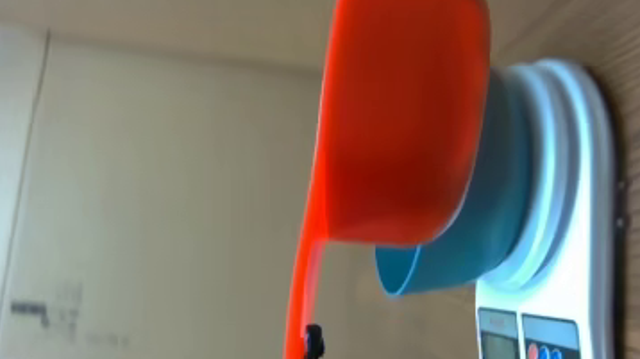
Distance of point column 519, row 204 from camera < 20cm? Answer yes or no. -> no
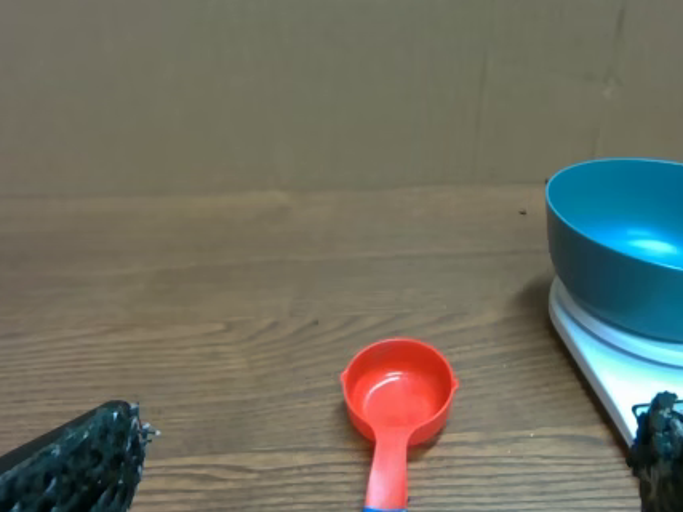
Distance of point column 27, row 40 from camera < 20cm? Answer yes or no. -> no
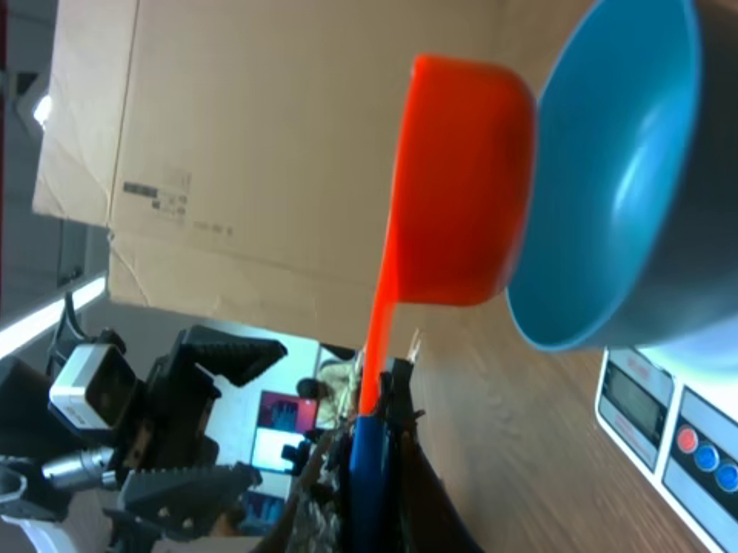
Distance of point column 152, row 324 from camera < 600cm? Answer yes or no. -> yes
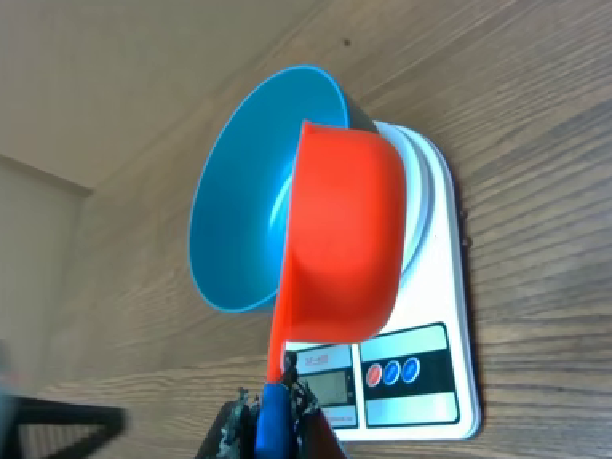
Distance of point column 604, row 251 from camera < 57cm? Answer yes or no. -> yes
